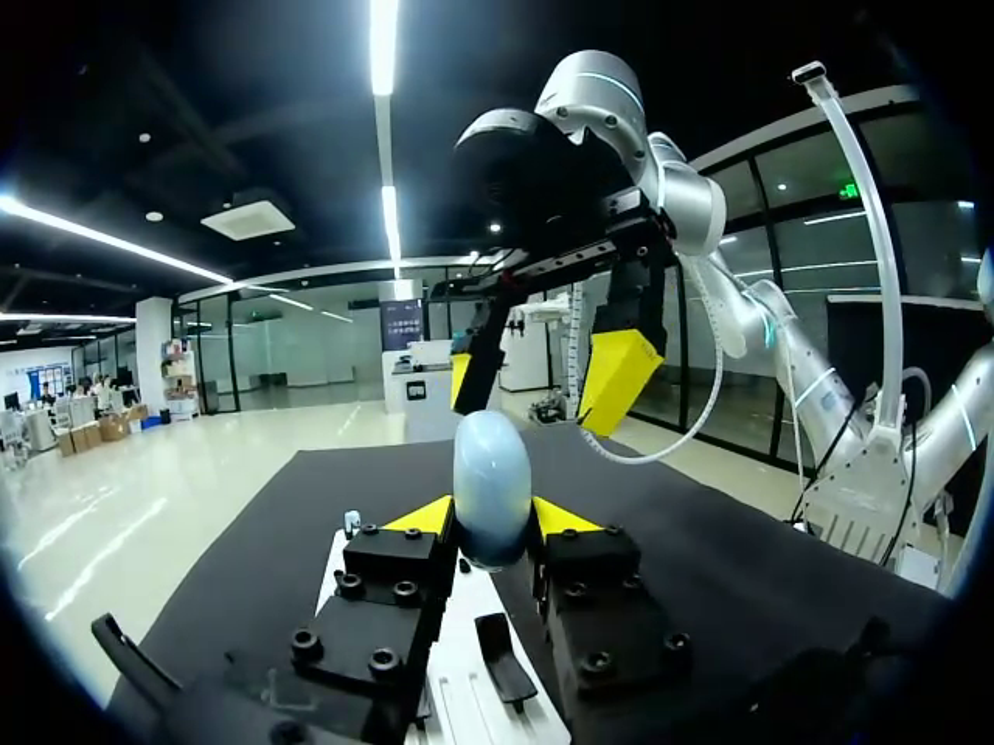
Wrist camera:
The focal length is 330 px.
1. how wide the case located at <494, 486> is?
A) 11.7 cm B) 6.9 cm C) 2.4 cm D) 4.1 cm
C
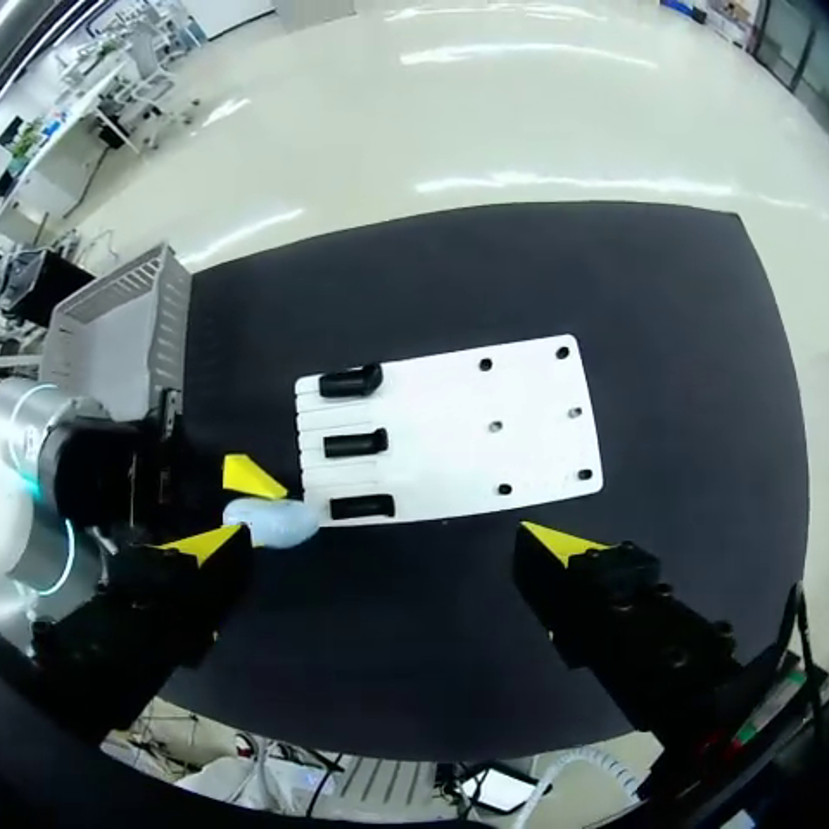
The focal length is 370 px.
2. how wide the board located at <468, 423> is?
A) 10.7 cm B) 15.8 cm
B
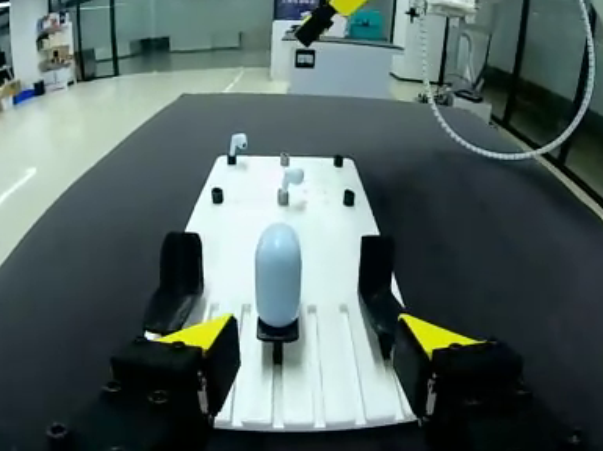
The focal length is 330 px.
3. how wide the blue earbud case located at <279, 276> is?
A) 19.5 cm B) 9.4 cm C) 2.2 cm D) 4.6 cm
C
